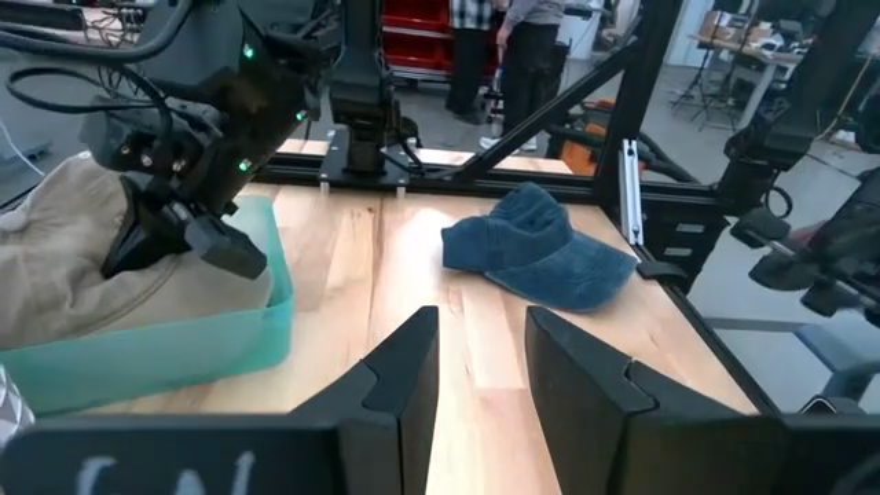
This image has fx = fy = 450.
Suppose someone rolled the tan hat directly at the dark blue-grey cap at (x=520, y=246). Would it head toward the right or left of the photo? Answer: Right.
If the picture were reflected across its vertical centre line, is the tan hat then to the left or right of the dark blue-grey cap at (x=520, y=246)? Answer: Right.
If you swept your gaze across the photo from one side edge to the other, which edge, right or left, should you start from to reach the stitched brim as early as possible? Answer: Right.
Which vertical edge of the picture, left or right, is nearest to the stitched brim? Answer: Right.
